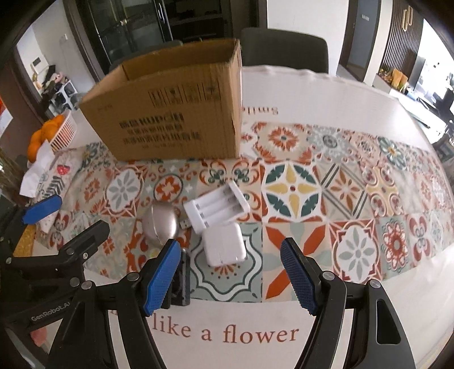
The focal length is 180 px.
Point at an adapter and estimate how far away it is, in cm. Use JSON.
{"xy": [224, 247], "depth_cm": 18.1}
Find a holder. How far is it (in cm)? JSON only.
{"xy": [217, 209], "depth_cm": 22.3}
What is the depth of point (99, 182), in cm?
27.9
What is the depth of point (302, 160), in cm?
25.7
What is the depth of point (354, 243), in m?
0.189
